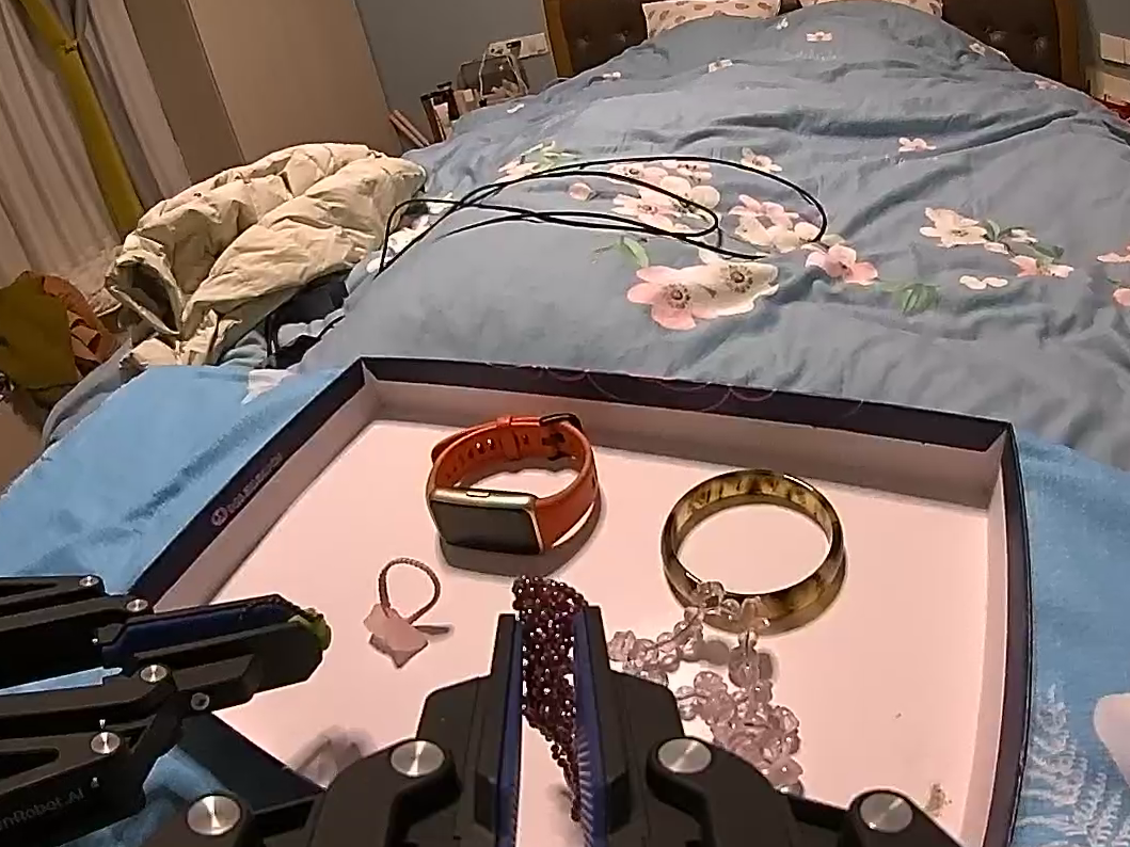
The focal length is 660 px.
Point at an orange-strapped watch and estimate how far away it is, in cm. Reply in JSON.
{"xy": [499, 522], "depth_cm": 23.0}
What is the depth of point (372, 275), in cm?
81.1
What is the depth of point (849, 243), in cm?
61.4
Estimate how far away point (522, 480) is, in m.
0.27
